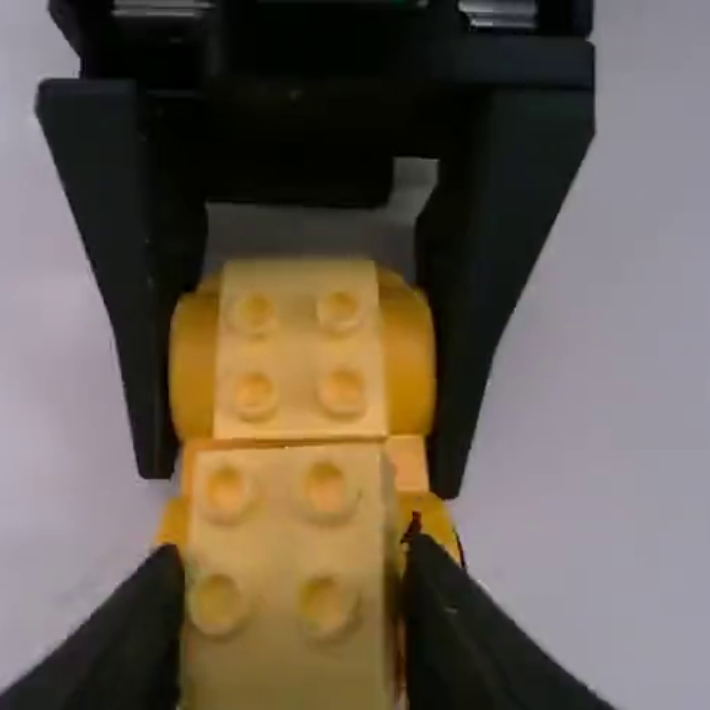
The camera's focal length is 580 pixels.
Euclidean distance to the yellow four-stud block at pixel (287, 568) from fingertips = 1.1 cm
